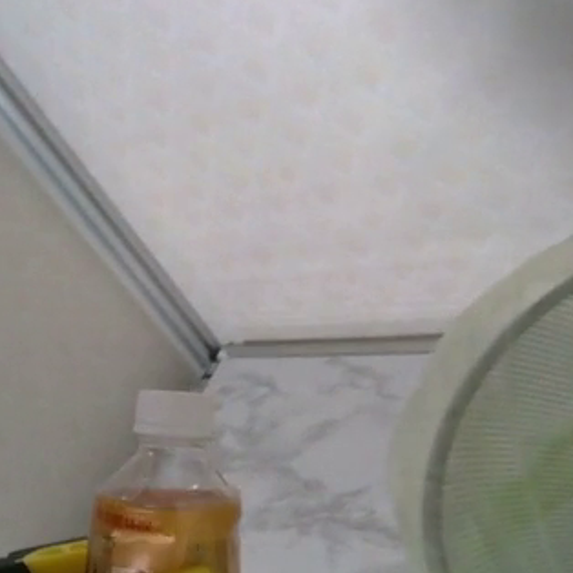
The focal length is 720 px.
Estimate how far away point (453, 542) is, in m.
0.28
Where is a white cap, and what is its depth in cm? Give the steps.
Location: (165, 415)
Endpoints: (135, 415), (214, 415)
Size in the image = 214 − 135 = 79 px
Actual size ≈ 3.1 cm
Depth = focal length × actual size ÷ size in the image = 720 × 3.1 ÷ 79 = 28.3 cm
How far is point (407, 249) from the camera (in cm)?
71.1
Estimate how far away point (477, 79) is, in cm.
54.1
